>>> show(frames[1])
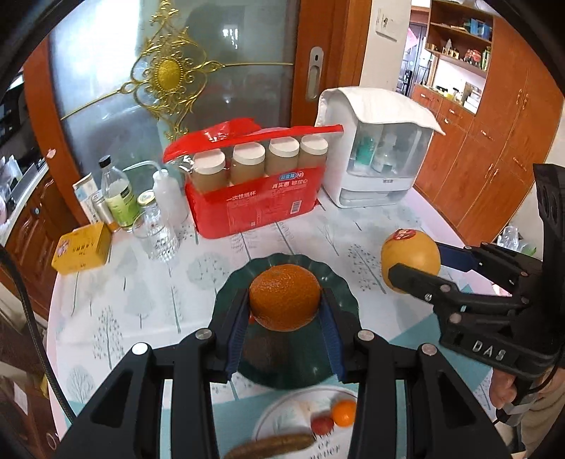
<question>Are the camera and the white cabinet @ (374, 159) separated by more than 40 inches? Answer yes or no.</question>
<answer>no</answer>
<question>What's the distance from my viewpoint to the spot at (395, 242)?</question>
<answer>5.9 inches</answer>
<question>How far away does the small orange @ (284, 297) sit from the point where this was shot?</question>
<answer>4.1 inches</answer>
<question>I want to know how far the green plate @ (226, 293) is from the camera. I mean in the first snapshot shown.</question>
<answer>13.9 inches</answer>
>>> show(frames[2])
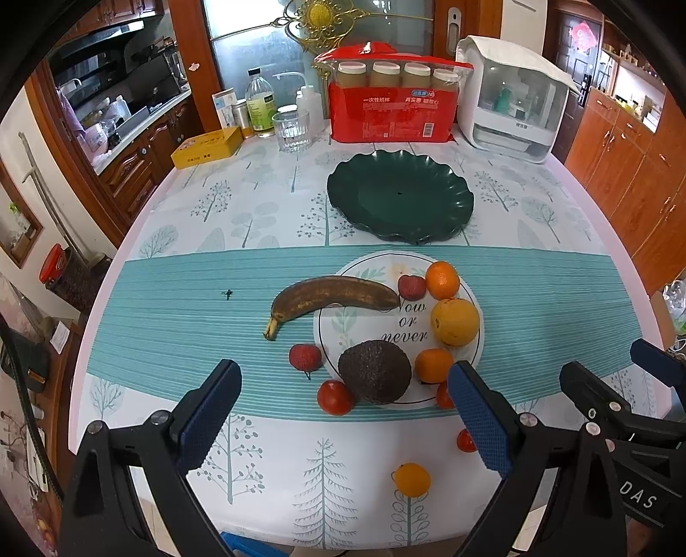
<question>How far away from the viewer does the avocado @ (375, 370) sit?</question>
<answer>8.7 inches</answer>
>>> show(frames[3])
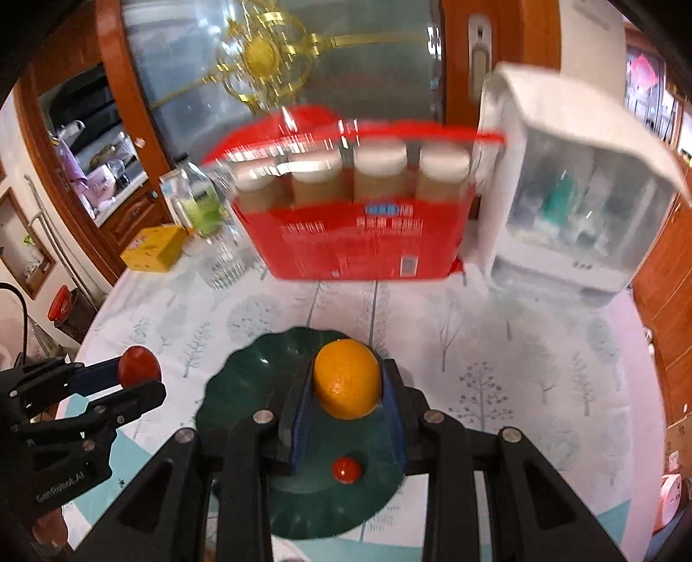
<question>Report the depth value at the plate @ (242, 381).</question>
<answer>11.5 inches</answer>
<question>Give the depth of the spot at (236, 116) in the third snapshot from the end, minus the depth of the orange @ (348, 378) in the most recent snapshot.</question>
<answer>14.7 inches</answer>
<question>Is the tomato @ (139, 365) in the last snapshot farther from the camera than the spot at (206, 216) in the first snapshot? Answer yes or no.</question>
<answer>no</answer>
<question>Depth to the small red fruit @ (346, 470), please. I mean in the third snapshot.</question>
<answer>8.2 inches</answer>
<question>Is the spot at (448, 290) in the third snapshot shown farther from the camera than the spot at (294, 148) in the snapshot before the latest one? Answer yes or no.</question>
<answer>no</answer>
